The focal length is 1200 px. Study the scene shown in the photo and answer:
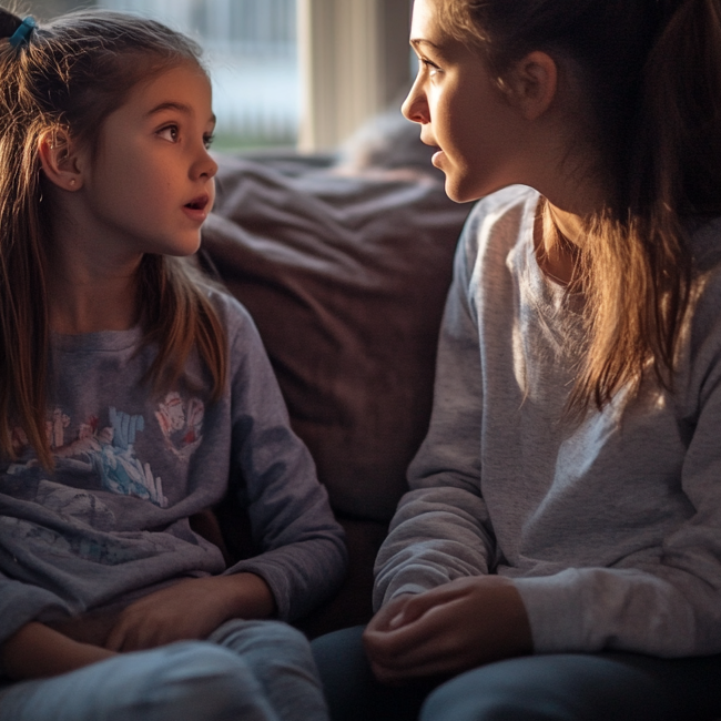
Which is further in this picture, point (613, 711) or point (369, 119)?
point (369, 119)

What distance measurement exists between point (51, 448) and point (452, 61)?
561 millimetres

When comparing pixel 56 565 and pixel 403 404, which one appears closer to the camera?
pixel 56 565

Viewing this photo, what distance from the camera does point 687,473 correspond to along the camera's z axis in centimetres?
112

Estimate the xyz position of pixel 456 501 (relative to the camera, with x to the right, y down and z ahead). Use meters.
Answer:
(0.10, 0.15, 1.30)

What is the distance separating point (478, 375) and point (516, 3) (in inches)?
16.5

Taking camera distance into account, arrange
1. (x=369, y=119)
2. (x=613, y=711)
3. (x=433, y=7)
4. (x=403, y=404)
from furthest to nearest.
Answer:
1. (x=369, y=119)
2. (x=403, y=404)
3. (x=433, y=7)
4. (x=613, y=711)

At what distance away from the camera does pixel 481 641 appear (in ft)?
3.49

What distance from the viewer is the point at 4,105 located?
1.26 m

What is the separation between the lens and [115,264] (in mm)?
1290

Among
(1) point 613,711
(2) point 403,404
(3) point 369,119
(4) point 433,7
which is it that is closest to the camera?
(1) point 613,711

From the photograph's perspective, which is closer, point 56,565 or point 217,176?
point 56,565

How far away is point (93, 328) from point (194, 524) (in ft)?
0.79

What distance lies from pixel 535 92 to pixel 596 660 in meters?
0.54

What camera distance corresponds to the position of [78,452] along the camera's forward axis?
121cm

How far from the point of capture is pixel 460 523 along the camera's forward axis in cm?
127

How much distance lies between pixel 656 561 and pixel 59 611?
0.55 meters

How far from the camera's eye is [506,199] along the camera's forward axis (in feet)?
4.61

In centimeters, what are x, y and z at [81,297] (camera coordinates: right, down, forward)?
(-30, -7, 129)

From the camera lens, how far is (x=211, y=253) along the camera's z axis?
1457 millimetres

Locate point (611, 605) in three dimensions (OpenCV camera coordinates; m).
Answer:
(0.22, 0.21, 1.07)

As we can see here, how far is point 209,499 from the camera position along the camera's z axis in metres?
1.28

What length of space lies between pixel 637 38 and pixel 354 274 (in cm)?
46
